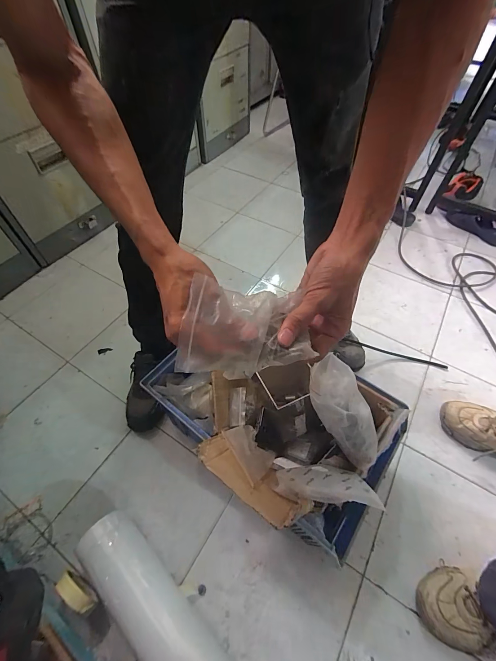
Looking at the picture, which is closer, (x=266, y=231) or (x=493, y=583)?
(x=493, y=583)

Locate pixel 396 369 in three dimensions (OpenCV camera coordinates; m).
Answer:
(0.452, 0.118, 0.882)

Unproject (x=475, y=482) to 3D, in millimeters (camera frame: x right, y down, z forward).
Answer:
(543, 364, 694)

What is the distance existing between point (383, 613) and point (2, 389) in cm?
105.6

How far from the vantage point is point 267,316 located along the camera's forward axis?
11.50 inches

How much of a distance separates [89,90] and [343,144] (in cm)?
43.7

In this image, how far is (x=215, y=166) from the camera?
1636 mm

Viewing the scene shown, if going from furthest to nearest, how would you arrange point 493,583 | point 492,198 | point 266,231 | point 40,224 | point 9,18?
point 492,198, point 266,231, point 40,224, point 493,583, point 9,18

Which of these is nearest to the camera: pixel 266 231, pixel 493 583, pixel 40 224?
pixel 493 583

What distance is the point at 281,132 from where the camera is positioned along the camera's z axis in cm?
173.3

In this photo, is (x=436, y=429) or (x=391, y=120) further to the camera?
(x=436, y=429)

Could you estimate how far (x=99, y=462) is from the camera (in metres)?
0.71

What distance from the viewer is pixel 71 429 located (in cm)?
75.9

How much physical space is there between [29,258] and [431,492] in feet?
4.66

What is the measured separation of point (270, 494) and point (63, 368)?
70.9 centimetres

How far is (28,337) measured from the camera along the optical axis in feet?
2.99

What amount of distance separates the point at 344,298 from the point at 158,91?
39.0 centimetres

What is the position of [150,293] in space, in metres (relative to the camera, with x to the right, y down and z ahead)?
(-0.234, -0.088, 0.695)

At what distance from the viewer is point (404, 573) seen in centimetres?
59.5

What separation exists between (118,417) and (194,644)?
0.48 meters

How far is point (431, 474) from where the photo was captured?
2.335 feet

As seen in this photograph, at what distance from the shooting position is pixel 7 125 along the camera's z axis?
2.768 ft

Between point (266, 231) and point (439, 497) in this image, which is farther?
point (266, 231)
